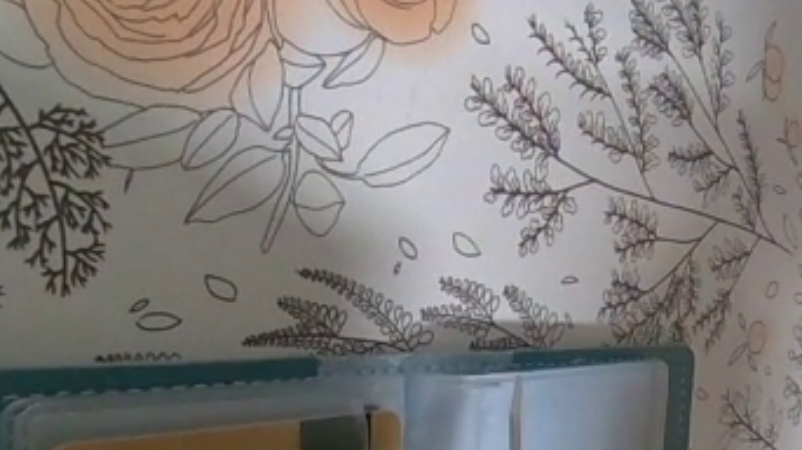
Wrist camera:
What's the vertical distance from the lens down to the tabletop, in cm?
12 centimeters
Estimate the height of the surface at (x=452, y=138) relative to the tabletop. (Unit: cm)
0 centimeters
